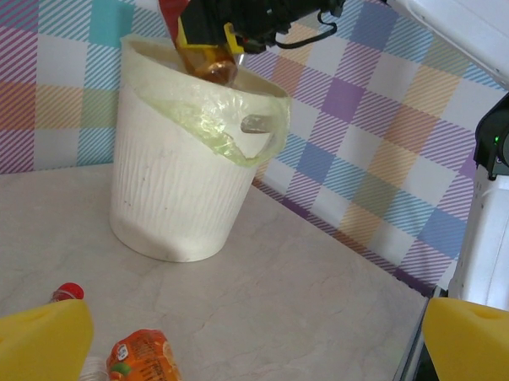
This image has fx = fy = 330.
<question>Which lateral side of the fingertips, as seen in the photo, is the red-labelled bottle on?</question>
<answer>Left.</answer>
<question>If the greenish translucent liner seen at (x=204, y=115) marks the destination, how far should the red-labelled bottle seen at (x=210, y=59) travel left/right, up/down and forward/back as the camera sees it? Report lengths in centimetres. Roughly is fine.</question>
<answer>1 cm to the left; 7 cm down; 1 cm back.</answer>
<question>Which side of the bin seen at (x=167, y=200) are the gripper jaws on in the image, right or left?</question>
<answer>Right.</answer>
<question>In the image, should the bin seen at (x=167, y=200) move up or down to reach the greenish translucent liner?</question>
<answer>Up.</answer>
